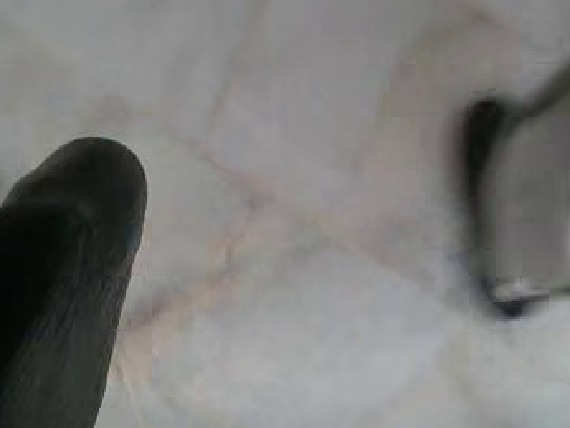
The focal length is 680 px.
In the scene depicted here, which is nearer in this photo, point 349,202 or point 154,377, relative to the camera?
point 349,202

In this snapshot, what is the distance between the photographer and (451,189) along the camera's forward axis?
58.4 cm

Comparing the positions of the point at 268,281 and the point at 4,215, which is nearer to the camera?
the point at 4,215

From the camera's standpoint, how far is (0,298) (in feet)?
0.220

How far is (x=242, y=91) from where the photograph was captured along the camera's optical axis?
59.6cm

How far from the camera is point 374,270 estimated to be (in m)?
0.612

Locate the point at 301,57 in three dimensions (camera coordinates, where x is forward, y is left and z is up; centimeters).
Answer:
(58.1, -1.5, 13.8)

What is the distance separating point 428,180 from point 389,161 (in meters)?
0.039

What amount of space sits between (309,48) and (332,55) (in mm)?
21

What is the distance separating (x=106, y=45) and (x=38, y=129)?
10.4 cm

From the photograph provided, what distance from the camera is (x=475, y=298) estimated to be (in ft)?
1.966

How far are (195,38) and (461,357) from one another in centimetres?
37.1

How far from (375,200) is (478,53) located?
155mm

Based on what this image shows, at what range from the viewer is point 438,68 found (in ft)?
1.851

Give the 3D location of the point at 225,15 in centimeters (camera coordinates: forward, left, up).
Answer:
(58.3, 5.2, 17.5)

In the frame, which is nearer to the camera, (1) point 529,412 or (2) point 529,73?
(2) point 529,73

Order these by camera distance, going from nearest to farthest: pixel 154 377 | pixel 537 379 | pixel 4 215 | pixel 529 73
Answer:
1. pixel 4 215
2. pixel 529 73
3. pixel 537 379
4. pixel 154 377

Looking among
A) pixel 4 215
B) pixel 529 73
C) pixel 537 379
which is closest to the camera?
pixel 4 215

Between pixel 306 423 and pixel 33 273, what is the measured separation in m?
0.614

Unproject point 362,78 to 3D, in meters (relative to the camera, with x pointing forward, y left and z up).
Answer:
(0.576, -0.068, 0.118)

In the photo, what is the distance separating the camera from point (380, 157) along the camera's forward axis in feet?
1.933

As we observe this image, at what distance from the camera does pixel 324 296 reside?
0.624m

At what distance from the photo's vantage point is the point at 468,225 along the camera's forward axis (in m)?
0.588
